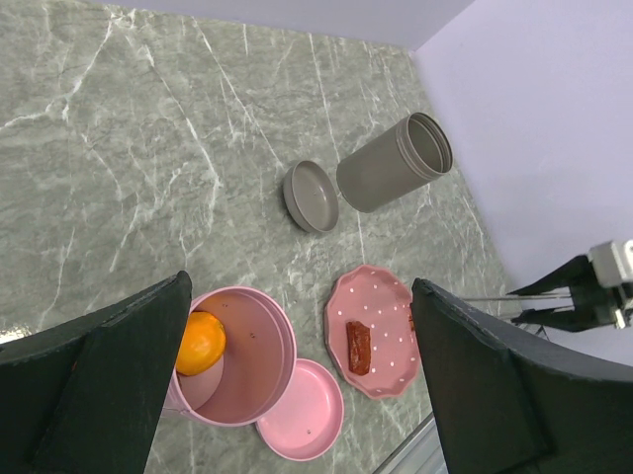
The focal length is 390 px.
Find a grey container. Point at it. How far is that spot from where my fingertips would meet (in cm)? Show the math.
Where the fingertips would meet: pixel (299, 285), depth ≈ 14.9 cm
Grey container: pixel (406, 158), depth ≈ 54.5 cm
Ahead = object depth - fingertip depth = 54.5 - 14.9 = 39.6 cm
Right of the fingertips ≈ 13.4 cm
Down from the fingertips ≈ -13.2 cm
Straight-line distance = √(ahead² + right² + down²) = √(39.6² + 13.4² + (-13.2)²) = 43.8 cm
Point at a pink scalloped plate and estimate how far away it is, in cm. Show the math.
Location: (370, 296)
Opposite edges: (362, 266), (379, 398)
Size in the image = √((379 - 362)² + (398 - 266)²) = 133 px
True size ≈ 19.2 cm
Distance = focal length × true size / size in the image = 390 × 19.2 / 133 = 56.3 cm
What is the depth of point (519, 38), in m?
0.815
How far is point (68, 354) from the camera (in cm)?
7.8
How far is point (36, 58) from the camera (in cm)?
42.1
